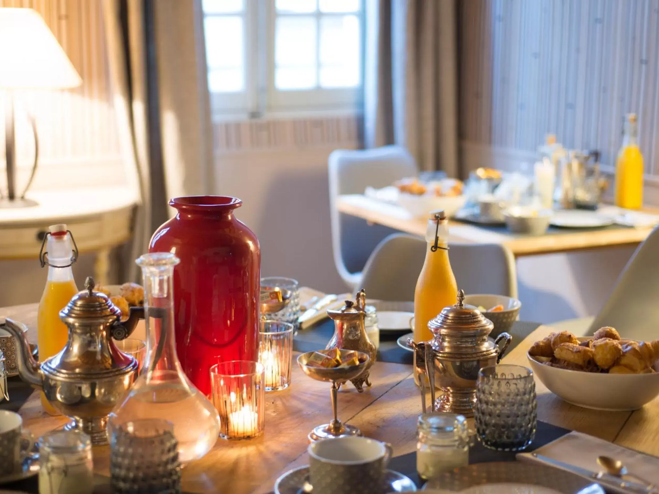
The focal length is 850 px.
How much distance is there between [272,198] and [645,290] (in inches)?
81.4

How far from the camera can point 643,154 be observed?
2985mm

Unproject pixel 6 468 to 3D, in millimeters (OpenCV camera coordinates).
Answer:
(-369, 254, 963)

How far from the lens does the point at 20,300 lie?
3258 mm

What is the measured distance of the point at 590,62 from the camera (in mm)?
3167

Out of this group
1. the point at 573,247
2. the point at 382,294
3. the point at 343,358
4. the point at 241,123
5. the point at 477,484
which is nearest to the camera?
the point at 477,484

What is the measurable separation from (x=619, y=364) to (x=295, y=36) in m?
2.84

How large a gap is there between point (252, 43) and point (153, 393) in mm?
2887

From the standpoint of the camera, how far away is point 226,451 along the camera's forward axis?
1080 mm

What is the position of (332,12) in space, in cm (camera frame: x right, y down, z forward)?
(2, -105, 378)

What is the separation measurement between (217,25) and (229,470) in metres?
2.89

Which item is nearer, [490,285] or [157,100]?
[490,285]

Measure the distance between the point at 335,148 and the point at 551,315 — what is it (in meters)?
1.22

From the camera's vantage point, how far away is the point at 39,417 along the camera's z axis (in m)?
1.19

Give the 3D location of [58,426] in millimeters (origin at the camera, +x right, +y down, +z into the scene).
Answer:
(-373, 246, 1157)

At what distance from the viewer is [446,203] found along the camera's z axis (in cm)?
274

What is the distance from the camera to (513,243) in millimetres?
2424

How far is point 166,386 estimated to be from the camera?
102cm

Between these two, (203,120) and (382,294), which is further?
(203,120)

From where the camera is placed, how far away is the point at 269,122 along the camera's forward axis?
3.72 m

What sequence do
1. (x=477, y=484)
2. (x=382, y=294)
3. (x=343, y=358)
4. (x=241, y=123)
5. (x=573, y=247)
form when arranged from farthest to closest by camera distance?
1. (x=241, y=123)
2. (x=573, y=247)
3. (x=382, y=294)
4. (x=343, y=358)
5. (x=477, y=484)

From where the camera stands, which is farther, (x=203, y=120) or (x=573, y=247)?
(x=203, y=120)

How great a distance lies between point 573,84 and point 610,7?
0.33 metres
